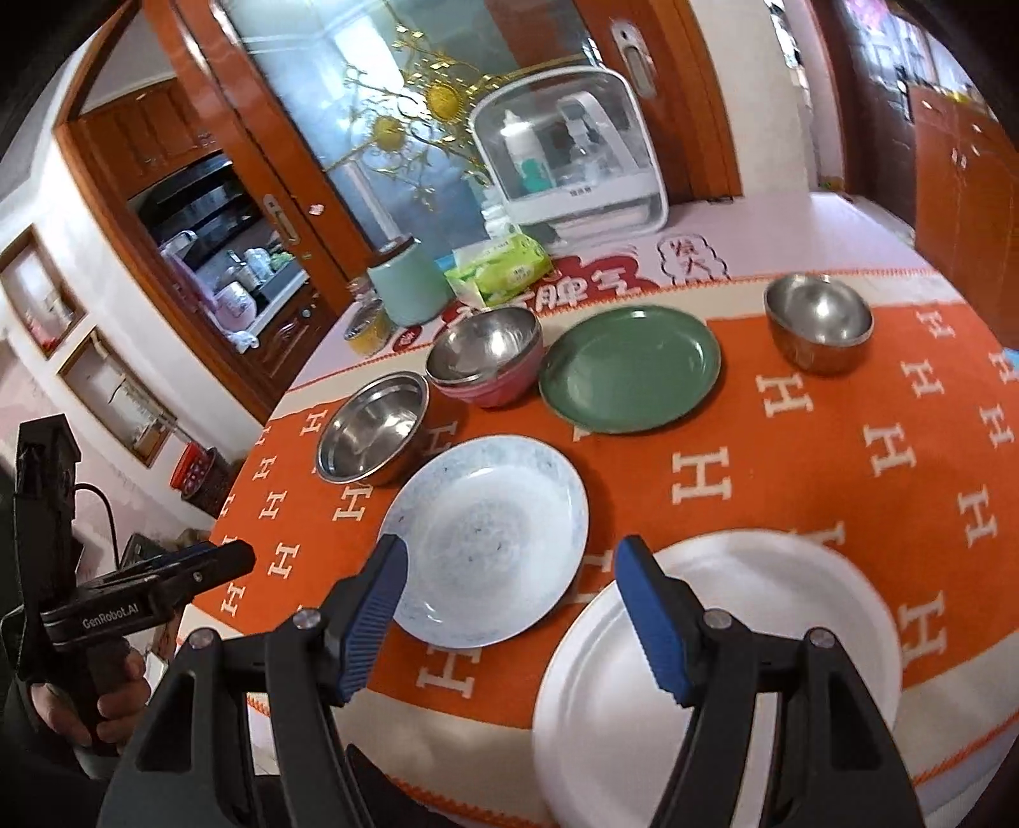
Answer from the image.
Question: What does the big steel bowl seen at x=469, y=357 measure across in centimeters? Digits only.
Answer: 11.8

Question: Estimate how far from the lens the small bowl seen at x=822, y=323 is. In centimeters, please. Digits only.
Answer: 26.6

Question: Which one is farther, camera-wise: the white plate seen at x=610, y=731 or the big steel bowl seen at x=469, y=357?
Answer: big steel bowl

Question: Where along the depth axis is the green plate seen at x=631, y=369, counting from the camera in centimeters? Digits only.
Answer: 35.9

